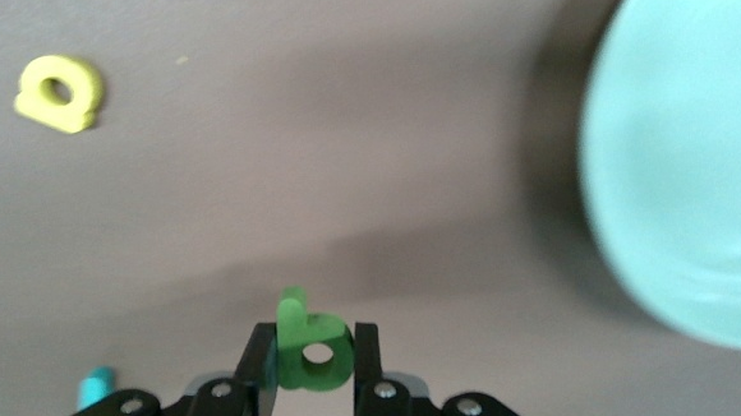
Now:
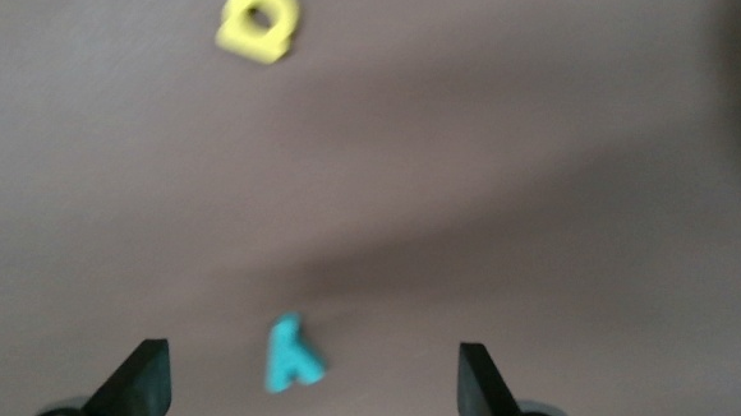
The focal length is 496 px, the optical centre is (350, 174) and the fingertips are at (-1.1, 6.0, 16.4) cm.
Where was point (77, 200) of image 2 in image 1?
out of view
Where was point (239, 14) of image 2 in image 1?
[37, 86]
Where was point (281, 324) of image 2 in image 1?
[91, 379]
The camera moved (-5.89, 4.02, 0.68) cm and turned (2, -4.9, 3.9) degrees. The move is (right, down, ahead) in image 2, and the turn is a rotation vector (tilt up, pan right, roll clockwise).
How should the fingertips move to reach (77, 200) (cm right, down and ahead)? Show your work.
In image 1: out of view, so can't triangulate
Depth: about 20.4 cm
Right of the camera: about -11.4 cm
Down from the camera: about 1.1 cm
Offset = (right, down, depth) - fingertips = (-11.4, 1.1, 20.4) - (-1.1, 6.0, 16.4) = (-10.3, -4.9, 4.0) cm
Between the fingers? no
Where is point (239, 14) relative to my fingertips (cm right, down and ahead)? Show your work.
In image 1: (37, 86)
Lens distortion: small
Without the rotation = (37, 86) rotated by (-2, 4.9, -3.9) degrees = (90, 126)
Shift in x = 90 - 239 = -149 px
Pixels from centre = 90 - 350 = -260 px
Depth = (focal length * move right - pixels from centre * move ahead) / shift = (496 * (-5.89) - (-260) * 0.68) / (-149) = (-2921.44 - (-176.8)) / (-149) = -2744.64 / (-149) = 18.4 cm
Right of the camera = (x - centre x) * depth / focal length = (239 - 350) * 18.4 / 496 = -4.1 cm
Down from the camera = (y - centre y) * depth / focal length = (14 - 174) * 18.4 / 496 = -5.9 cm
Offset = (right, down, depth) - fingertips = (-4.1, -5.9, 18.4) - (-1.1, 6.0, 16.4) = (-3.0, -11.9, 2.0) cm
Between the fingers? no
